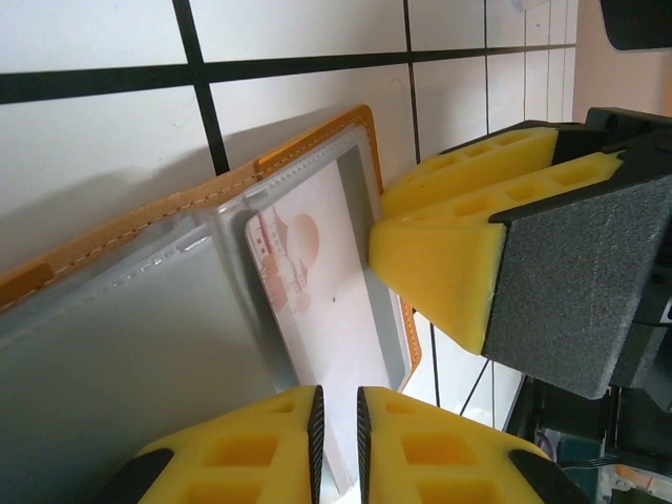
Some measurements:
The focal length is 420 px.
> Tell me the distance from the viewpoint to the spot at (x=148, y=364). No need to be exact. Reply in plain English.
The z-distance from the camera to the spot at (x=148, y=364) is 7 cm.
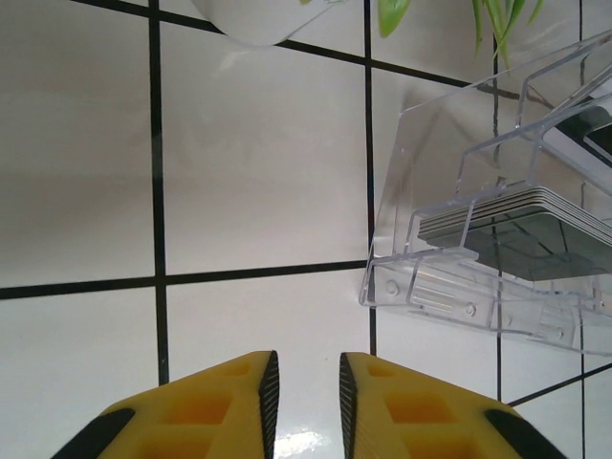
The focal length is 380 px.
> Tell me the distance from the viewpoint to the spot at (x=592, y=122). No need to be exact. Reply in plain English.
The z-distance from the camera to the spot at (x=592, y=122) is 12 cm.
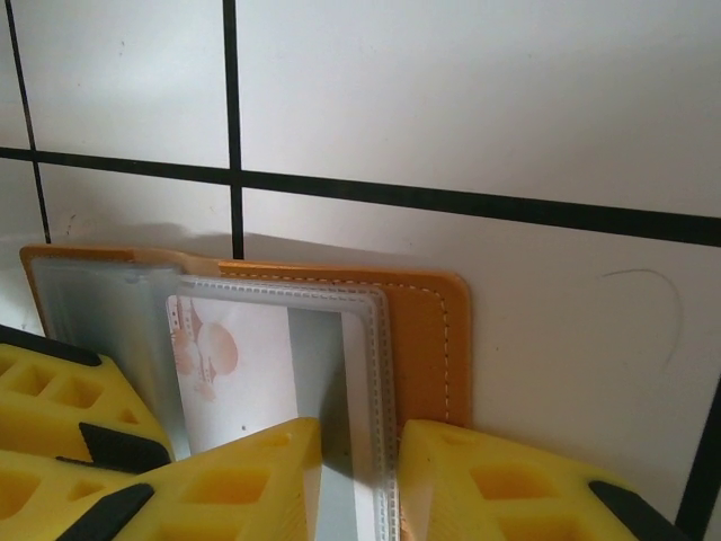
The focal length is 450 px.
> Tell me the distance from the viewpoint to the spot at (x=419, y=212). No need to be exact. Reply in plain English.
The z-distance from the camera to the spot at (x=419, y=212) is 8 cm.
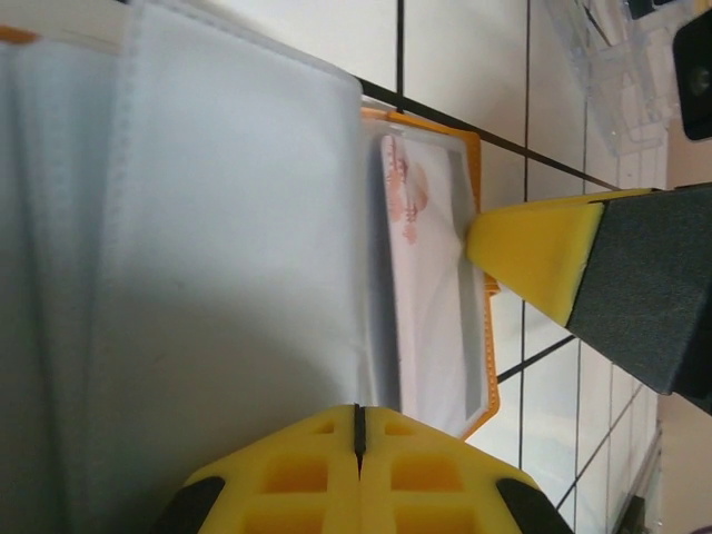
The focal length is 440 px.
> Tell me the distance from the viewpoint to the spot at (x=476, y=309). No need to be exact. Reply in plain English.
The z-distance from the camera to the spot at (x=476, y=309) is 16 cm.
